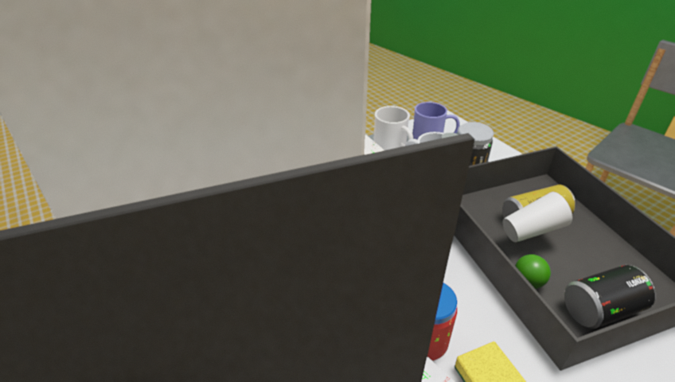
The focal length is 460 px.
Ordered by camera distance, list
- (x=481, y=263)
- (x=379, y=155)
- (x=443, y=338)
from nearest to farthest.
(x=379, y=155)
(x=443, y=338)
(x=481, y=263)

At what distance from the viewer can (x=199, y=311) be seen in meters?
0.317

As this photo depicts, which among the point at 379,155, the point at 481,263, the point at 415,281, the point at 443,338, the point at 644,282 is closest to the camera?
the point at 379,155

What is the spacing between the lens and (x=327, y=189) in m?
0.289

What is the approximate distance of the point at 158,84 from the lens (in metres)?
0.335

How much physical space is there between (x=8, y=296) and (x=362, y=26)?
10.75 inches

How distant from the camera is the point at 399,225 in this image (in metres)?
0.334

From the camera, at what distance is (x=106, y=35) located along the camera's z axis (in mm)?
310

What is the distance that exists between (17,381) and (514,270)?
0.646m

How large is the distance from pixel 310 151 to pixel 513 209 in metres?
0.607

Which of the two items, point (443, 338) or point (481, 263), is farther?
point (481, 263)

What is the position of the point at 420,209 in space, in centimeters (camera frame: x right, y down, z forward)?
(6.0, 1.4, 33.2)

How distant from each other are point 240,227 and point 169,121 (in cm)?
12.5

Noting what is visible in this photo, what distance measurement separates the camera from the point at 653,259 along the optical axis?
82.0 cm

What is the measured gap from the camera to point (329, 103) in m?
0.355

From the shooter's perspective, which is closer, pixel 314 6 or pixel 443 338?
pixel 314 6

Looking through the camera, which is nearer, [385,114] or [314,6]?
[314,6]

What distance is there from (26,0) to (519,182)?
36.96 inches

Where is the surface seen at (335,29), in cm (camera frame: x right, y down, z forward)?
(-0.1, -11.2, 32.0)

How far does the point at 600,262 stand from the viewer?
2.716 feet

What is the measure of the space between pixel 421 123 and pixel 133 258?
86.7cm

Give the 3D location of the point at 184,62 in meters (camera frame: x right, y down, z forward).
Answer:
(-0.109, -0.091, 0.326)

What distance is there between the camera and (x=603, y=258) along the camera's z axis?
83.5 cm
